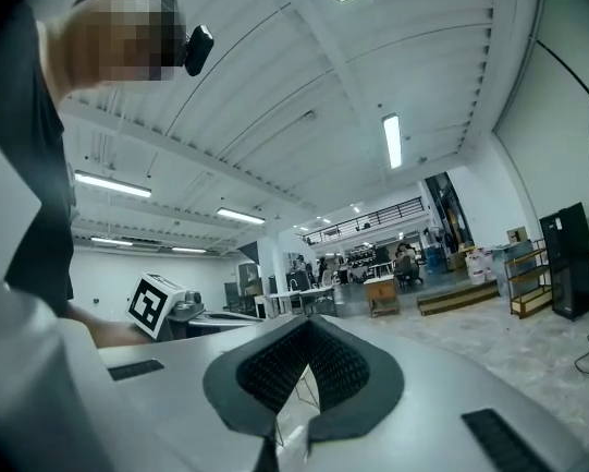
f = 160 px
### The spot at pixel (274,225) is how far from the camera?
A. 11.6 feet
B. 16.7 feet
B.

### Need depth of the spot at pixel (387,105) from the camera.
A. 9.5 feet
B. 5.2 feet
B.

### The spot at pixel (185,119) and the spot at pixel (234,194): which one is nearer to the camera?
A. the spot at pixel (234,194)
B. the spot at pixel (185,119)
B.

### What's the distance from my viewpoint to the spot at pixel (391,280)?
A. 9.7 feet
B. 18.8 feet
A.

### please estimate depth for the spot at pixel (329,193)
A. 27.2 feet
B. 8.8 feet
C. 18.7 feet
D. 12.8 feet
D.

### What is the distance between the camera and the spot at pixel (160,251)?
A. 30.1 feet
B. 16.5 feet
B.

